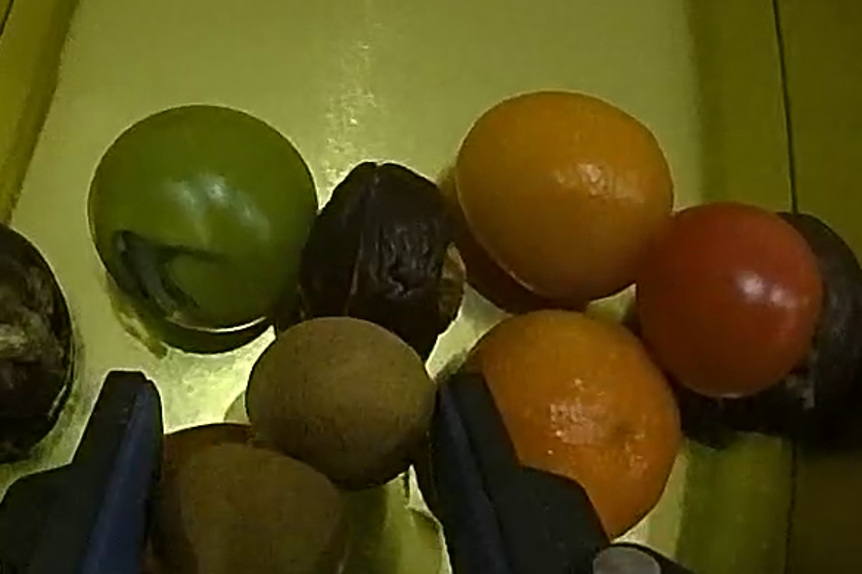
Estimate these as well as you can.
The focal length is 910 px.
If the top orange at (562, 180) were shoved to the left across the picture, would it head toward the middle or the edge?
the middle
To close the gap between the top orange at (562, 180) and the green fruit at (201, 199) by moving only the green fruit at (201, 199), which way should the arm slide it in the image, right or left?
right
